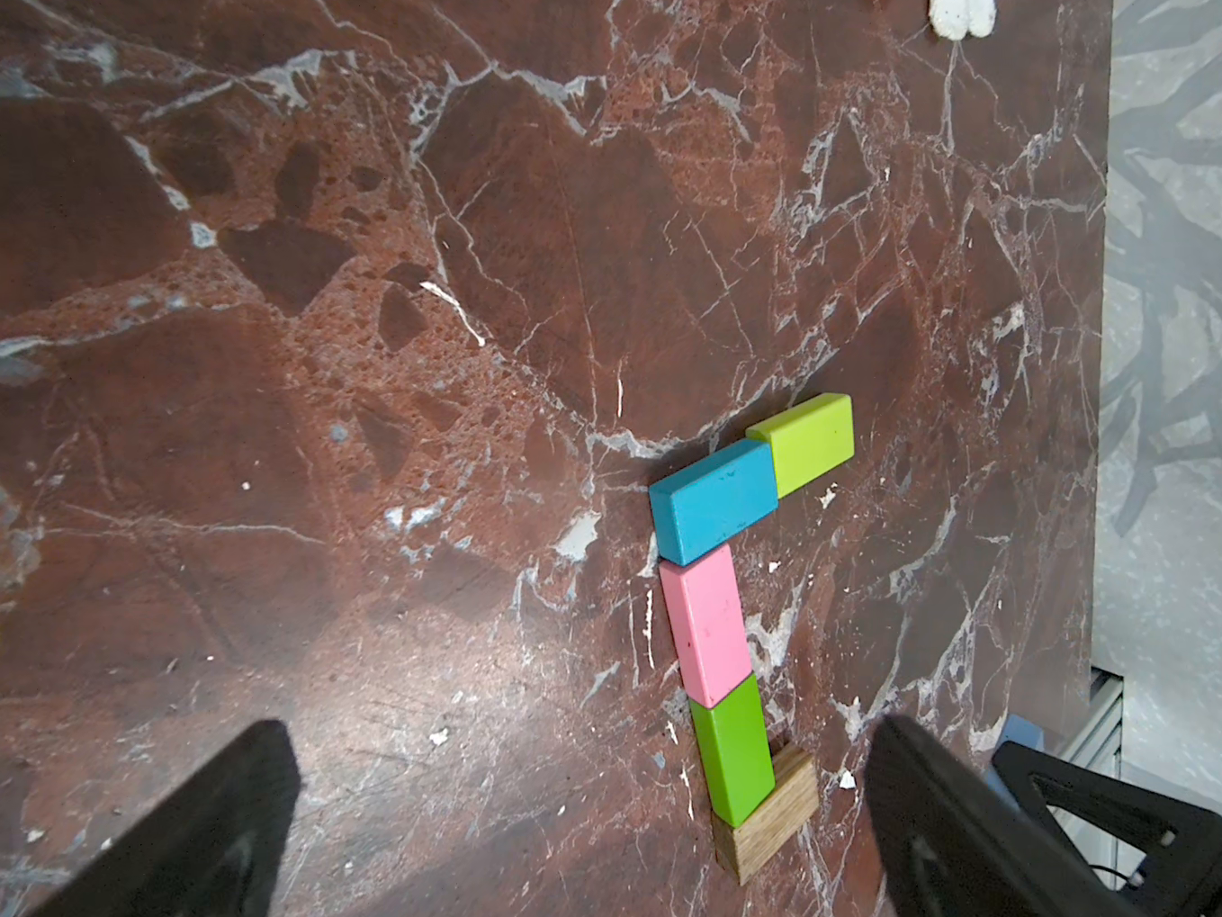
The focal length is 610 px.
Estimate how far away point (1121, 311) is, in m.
0.589
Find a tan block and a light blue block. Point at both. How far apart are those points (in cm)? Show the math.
Tan block: at (750, 842), depth ≈ 27.8 cm
Light blue block: at (707, 501), depth ≈ 24.6 cm
Difference in the image plane ≈ 15.4 cm
Depth difference = 27.8 − 24.6 = 3.2 cm
Distance = √(difference in the image plane² + depth difference²) = √(15.4² + 3.2²) = 15.7 cm
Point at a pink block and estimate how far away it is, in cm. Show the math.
Pixel: (702, 595)
Edge pixels: (694, 562), (723, 696)
Size in pixels = √((723 − 694)² + (696 − 562)²) = 137 px
Actual size ≈ 6.0 cm
Depth = focal length × actual size ÷ size in pixels = 610 × 6.0 ÷ 137 = 26.7 cm
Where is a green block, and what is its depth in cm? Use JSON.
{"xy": [732, 726], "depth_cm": 26.5}
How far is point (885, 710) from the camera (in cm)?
36.7
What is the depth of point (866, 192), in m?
0.318
